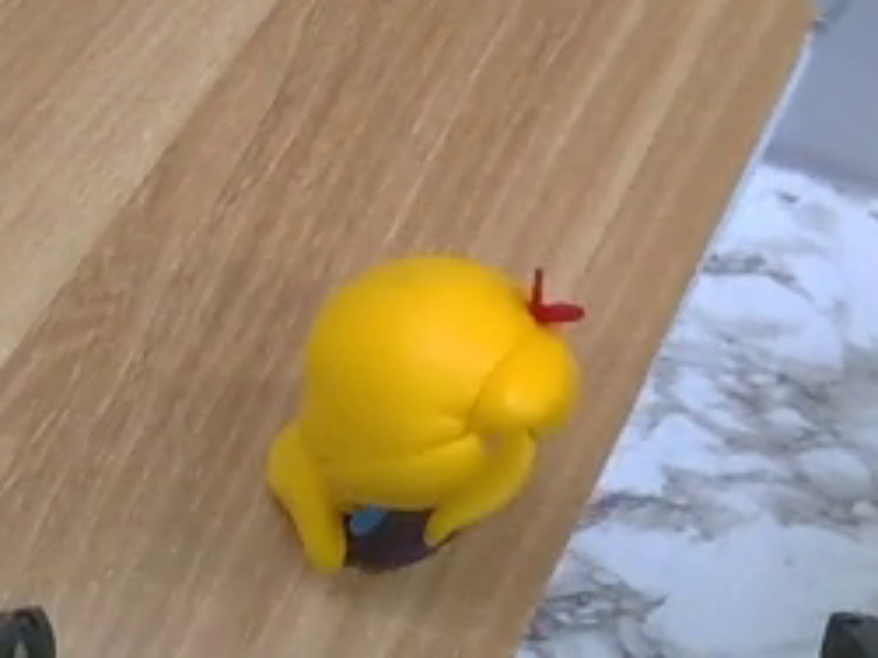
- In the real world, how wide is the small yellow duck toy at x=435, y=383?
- 3.3 centimeters
